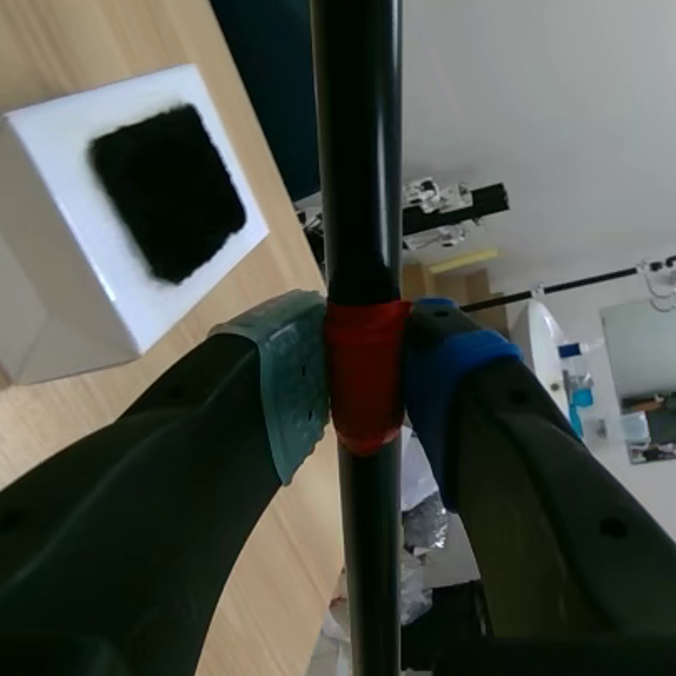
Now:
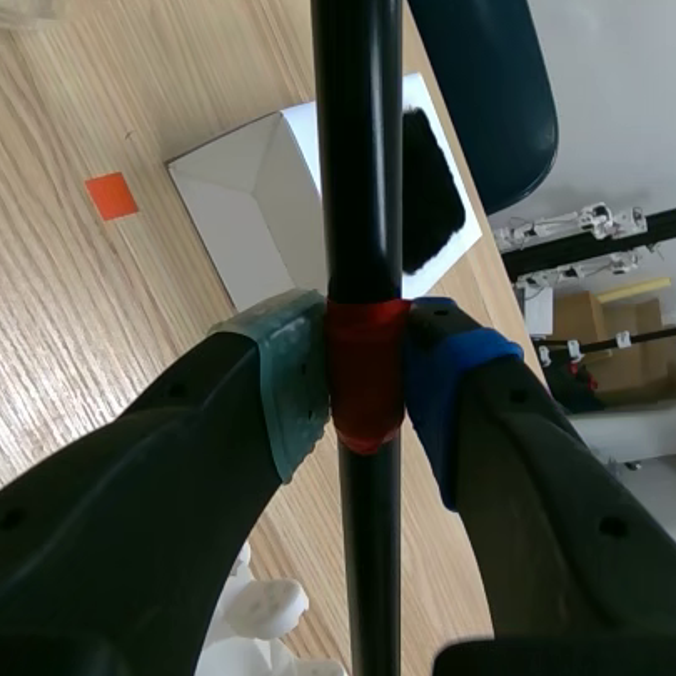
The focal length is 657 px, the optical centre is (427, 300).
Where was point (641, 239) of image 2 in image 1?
[467, 213]
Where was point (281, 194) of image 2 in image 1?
[16, 204]
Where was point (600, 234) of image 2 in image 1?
[427, 208]
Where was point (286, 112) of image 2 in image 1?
[14, 114]
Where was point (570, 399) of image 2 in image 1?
hidden
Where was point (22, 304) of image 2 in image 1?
out of view
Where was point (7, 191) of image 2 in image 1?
out of view
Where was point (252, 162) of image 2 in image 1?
out of view
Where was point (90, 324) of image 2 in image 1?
out of view
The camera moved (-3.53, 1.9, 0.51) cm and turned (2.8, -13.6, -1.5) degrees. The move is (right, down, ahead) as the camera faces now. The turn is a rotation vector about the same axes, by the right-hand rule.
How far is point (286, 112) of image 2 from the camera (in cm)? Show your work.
In image 1: (14, 114)
Lens distortion: too large to triangulate
Depth by eye ≈ 28.1 cm
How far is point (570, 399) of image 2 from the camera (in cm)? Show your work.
In image 1: hidden, so can't triangulate
Depth by eye ≈ 244.7 cm
